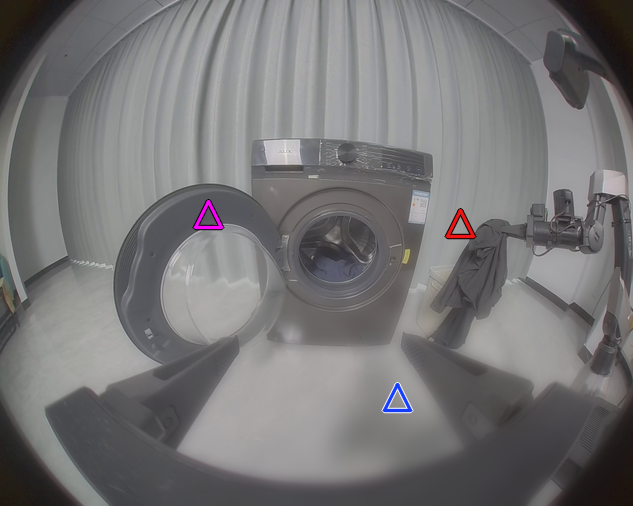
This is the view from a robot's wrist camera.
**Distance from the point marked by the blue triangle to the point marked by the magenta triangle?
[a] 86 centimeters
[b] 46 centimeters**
a

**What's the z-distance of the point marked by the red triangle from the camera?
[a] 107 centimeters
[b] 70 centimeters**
a

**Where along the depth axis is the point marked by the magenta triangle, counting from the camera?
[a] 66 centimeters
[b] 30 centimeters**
b

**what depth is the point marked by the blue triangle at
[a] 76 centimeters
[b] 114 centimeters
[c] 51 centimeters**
c

